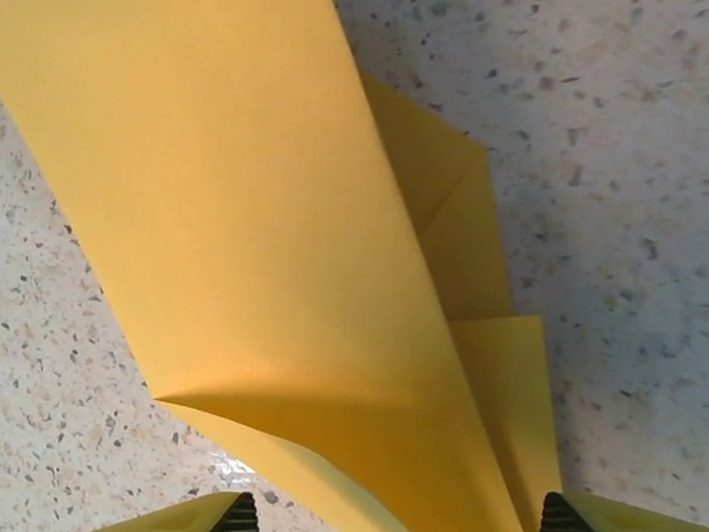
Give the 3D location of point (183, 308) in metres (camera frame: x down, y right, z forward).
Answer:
(0.011, -0.041, 0.143)

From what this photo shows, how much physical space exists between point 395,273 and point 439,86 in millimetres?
48

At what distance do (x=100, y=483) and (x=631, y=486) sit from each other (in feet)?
0.466

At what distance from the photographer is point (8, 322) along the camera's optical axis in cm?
17.3

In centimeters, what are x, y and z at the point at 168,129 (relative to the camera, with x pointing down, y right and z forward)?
(-2.9, -3.9, 12.8)

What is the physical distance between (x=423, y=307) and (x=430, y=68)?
5.6 centimetres

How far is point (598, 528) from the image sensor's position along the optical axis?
2.76 inches

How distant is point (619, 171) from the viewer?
121mm

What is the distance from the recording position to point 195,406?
0.487 feet

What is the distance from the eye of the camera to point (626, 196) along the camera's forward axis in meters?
0.121

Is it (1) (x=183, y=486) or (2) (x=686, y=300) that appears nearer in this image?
(2) (x=686, y=300)

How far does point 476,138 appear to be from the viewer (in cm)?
13.0

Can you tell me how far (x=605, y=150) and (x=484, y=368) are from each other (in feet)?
0.174

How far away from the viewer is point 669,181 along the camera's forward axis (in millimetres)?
118

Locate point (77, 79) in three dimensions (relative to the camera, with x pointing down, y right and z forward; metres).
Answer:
(-0.041, -0.061, 0.136)

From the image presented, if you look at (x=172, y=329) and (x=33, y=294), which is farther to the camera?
(x=33, y=294)

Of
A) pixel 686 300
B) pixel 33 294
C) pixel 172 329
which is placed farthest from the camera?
pixel 33 294

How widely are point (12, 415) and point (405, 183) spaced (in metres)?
0.136

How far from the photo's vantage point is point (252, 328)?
0.438 feet

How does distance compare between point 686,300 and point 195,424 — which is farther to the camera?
point 195,424

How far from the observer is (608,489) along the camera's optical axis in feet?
0.407

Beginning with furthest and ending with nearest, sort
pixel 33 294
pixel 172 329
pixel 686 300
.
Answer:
pixel 33 294, pixel 172 329, pixel 686 300

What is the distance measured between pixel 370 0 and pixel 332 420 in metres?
0.095
